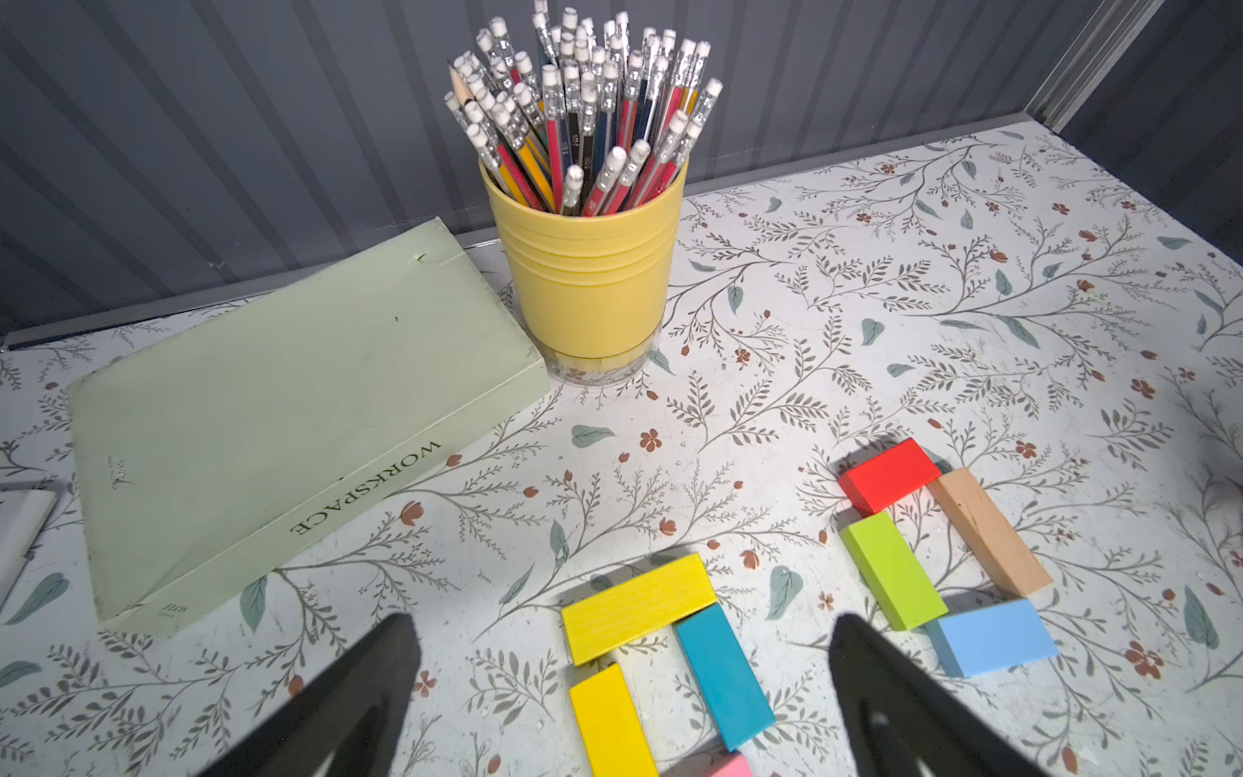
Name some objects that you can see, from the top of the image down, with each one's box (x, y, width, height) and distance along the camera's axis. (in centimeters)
1. pencil: [618, 52, 25, 99], 22.3 cm
2. pencil: [562, 63, 21, 98], 20.5 cm
3. pencil: [578, 70, 20, 110], 21.8 cm
4. pencil: [622, 111, 66, 99], 19.4 cm
5. pencil: [601, 140, 49, 75], 18.2 cm
6. pencil: [581, 147, 46, 70], 17.9 cm
7. pencil: [559, 164, 25, 52], 19.1 cm
8. yellow bucket: [480, 166, 206, 217], 25.2 cm
9. light green box: [68, 220, 481, 413], 27.2 cm
10. red wooden block: [838, 439, 103, 78], 29.3 cm
11. natural wood block: [928, 469, 125, 129], 26.9 cm
12. green wooden block: [840, 511, 108, 120], 25.9 cm
13. yellow wooden block: [563, 554, 154, 111], 25.5 cm
14. blue wooden block: [924, 599, 134, 78], 24.9 cm
15. blue wooden block: [676, 603, 100, 148], 23.2 cm
16. yellow wooden block: [570, 664, 88, 113], 22.8 cm

